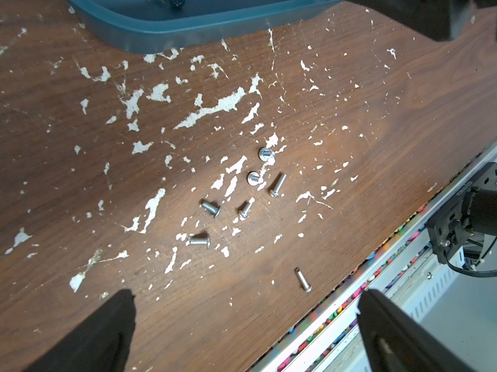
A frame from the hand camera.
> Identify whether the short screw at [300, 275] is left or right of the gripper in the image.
right
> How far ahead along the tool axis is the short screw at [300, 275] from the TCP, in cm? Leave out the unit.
10.5
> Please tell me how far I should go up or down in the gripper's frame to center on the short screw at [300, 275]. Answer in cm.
down 11.0
